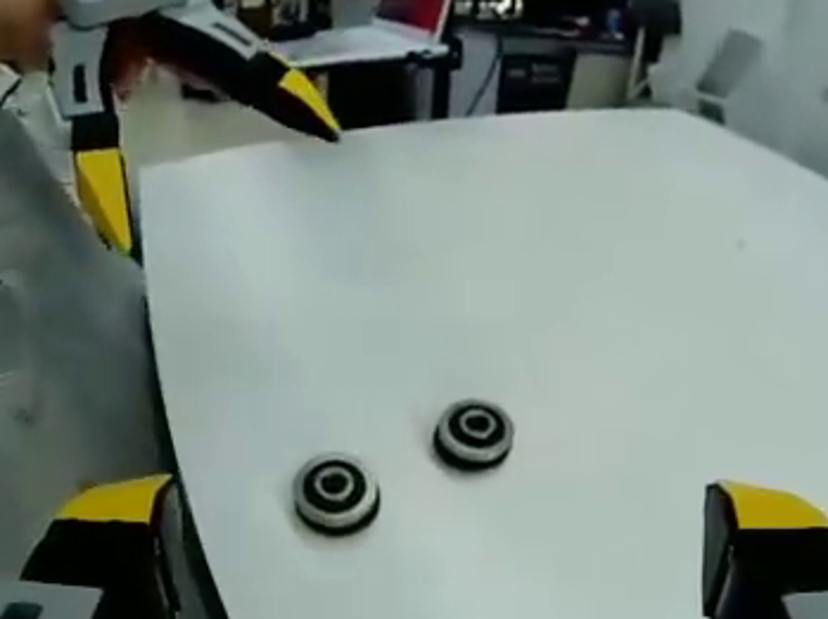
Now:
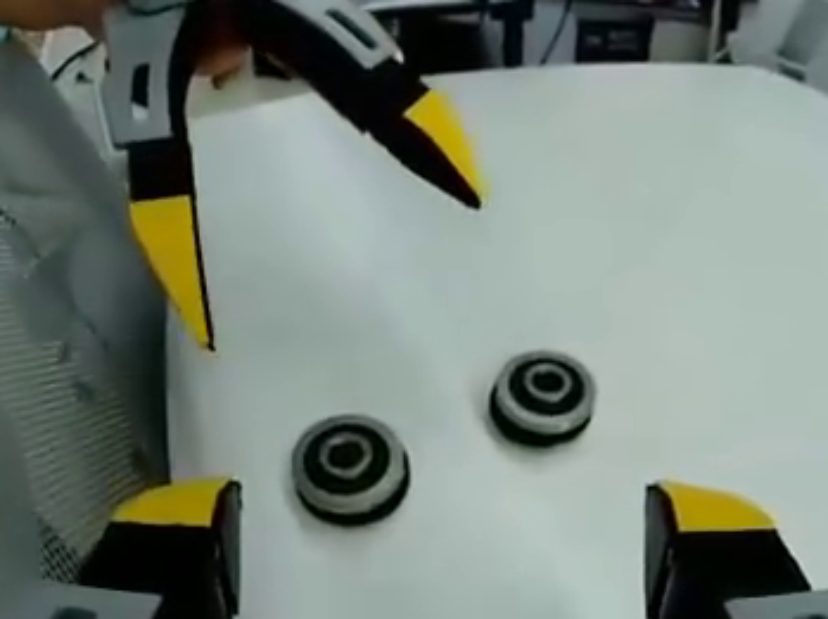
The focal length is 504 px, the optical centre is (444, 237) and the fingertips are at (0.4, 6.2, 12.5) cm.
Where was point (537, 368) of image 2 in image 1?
[469, 413]
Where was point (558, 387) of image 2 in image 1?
[486, 427]
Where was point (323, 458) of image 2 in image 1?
[317, 485]
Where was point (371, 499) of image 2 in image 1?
[353, 516]
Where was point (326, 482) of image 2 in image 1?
[320, 503]
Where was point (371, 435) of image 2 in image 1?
[351, 468]
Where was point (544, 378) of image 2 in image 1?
[475, 420]
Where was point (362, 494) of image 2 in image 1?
[347, 512]
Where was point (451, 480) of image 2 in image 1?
[409, 499]
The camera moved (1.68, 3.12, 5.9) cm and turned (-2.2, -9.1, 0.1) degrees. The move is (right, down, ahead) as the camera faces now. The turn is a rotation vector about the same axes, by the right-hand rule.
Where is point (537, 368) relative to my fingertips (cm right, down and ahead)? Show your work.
In image 1: (469, 413)
Lens distortion: too large to triangulate
Depth by eye ≈ 20.2 cm
Right of the camera ≈ 3.9 cm
Down from the camera ≈ 5.4 cm
From the fingertips = (right, down, depth) - fingertips = (3.9, 5.4, 20.2) - (0.4, 6.2, 12.5) = (3.5, -0.8, 7.7) cm
Between the fingers? no
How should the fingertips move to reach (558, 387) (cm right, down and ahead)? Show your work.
In image 1: (486, 427)
Lens distortion: too large to triangulate
Depth by eye ≈ 19.6 cm
Right of the camera ≈ 4.7 cm
Down from the camera ≈ 6.1 cm
From the fingertips = (right, down, depth) - fingertips = (4.7, 6.1, 19.6) - (0.4, 6.2, 12.5) = (4.3, -0.1, 7.1) cm
Between the fingers? no
